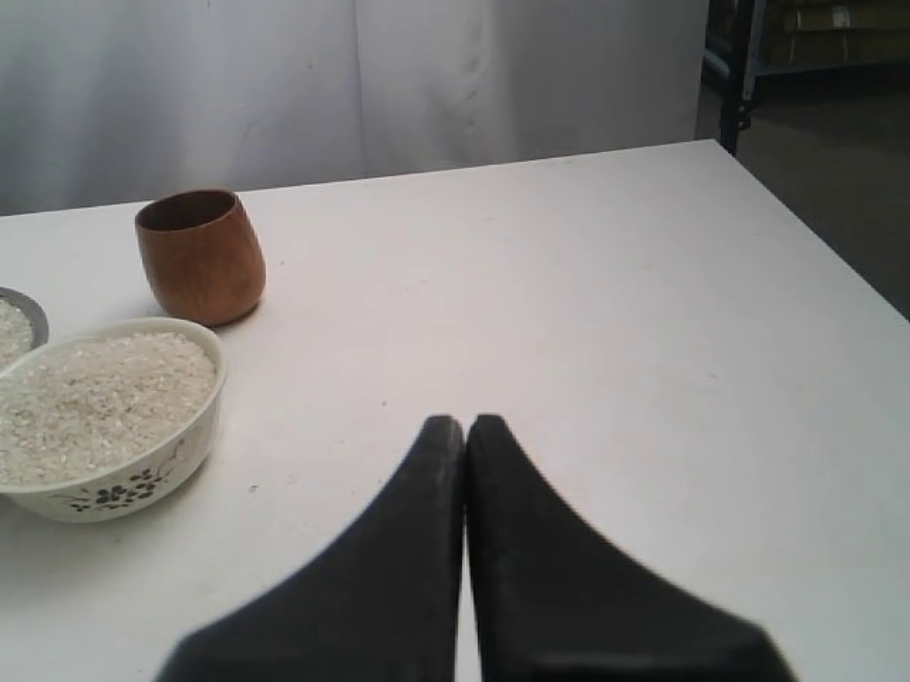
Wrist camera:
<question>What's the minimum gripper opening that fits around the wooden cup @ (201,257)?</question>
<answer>approximately 7.1cm</answer>
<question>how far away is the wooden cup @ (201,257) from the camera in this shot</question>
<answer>approximately 43.2cm</answer>
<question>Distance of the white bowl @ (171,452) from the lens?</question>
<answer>approximately 31.3cm</answer>
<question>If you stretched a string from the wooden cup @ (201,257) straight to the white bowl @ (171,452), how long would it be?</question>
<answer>approximately 15.6cm</answer>
